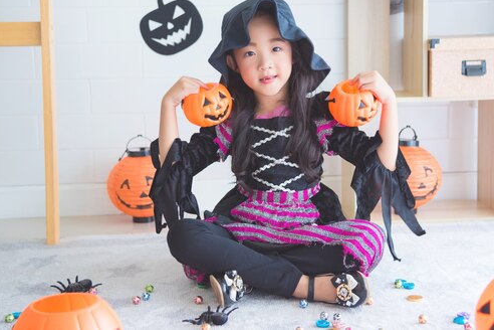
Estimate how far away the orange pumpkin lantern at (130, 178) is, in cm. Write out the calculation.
Opposite edges: (137, 134), (134, 222)
True size ≈ 32.6 cm
Size in the image = √((137 − 134)² + (222 − 134)²) = 88 px
Focal length ≈ 780 px
Depth = focal length × true size / size in the image = 780 × 32.6 / 88 = 289.0 cm
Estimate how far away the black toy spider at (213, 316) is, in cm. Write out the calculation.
Opposite edges: (182, 321), (237, 307)
True size ≈ 14.0 cm
Size in the image = √((237 − 182)² + (321 − 307)²) = 57 px
Depth = focal length × true size / size in the image = 780 × 14.0 / 57 = 191.6 cm
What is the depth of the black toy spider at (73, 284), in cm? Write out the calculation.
Opposite edges: (50, 284), (102, 284)
True size ≈ 14.1 cm
Size in the image = 102 − 50 = 52 px
Depth = focal length × true size / size in the image = 780 × 14.1 / 52 = 211.5 cm
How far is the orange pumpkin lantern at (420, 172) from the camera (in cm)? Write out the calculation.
Opposite edges: (409, 125), (427, 203)
True size ≈ 30.2 cm
Size in the image = √((427 − 409)² + (203 − 125)²) = 80 px
Depth = focal length × true size / size in the image = 780 × 30.2 / 80 = 294.4 cm
